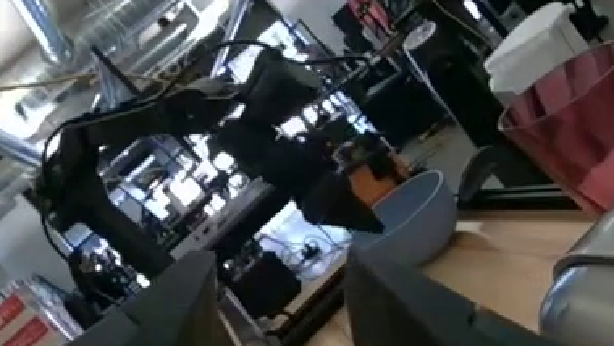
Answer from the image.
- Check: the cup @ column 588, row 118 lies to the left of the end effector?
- Nope
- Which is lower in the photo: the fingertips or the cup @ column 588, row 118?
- The fingertips
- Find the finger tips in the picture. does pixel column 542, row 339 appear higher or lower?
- Lower
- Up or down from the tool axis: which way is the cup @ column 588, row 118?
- Down
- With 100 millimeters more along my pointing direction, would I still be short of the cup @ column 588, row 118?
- Yep
